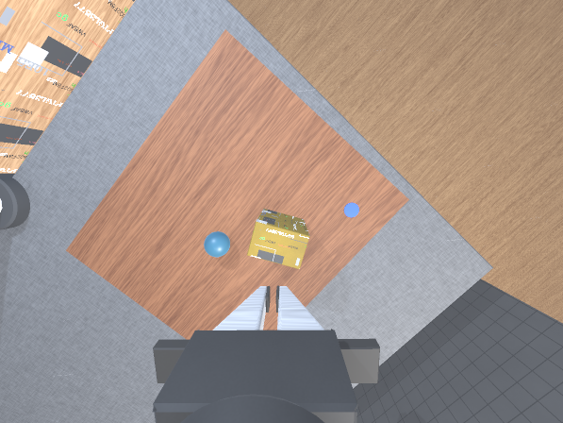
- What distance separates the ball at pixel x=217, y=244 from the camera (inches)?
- 12.9 inches.
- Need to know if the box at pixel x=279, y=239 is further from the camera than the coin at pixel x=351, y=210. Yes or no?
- No.
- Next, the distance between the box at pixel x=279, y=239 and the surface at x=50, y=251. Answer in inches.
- 16.1 inches.
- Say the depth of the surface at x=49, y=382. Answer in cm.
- 42.3 centimeters.
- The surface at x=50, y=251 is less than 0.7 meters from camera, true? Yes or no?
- Yes.
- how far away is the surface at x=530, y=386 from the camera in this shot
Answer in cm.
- 34.5 centimeters.
